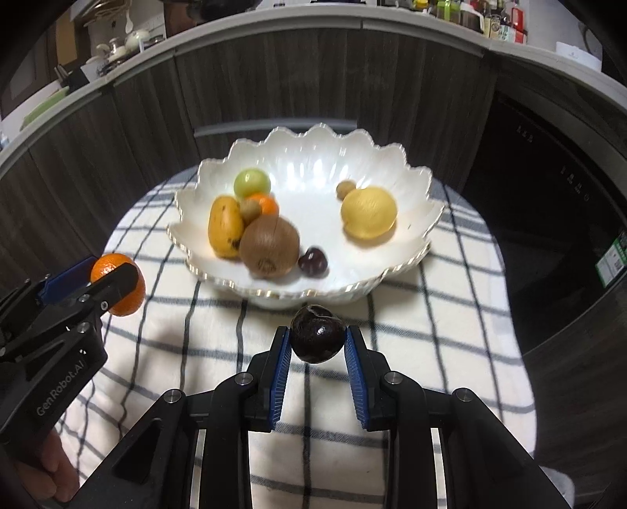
If I drag the brown kiwi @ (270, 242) straight toward the yellow lemon, which way does it move in the image, left or right?
Right
If the brown kiwi were nudged slightly leftward in the image, would it get farther sideways from the yellow lemon?
Yes
